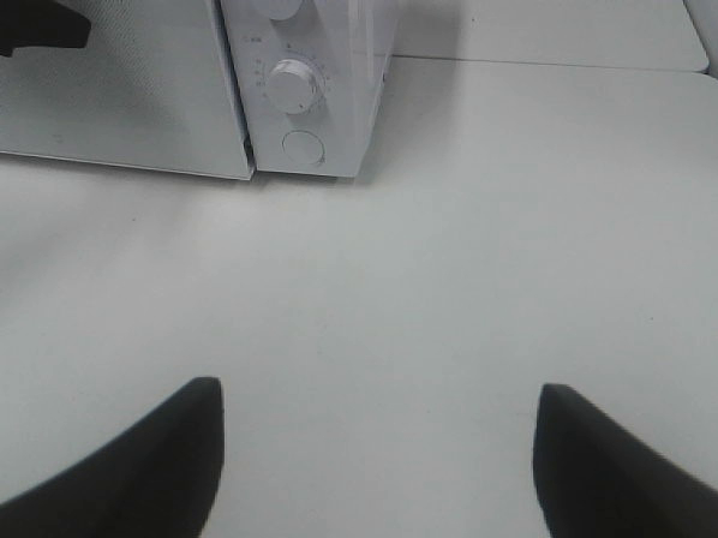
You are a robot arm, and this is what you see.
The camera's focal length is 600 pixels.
1. How far must the jaws travel forward to reach the level of the microwave near 325,72? Give it in centimeters. Leave out the unit.
36.0
2. How far should you strafe to line up with the microwave near 325,72? Give it in centimeters. Leave out the unit. Count left as positive.
3.6
3. According to the camera on the gripper, do we move up or down to point at the microwave near 325,72?
up
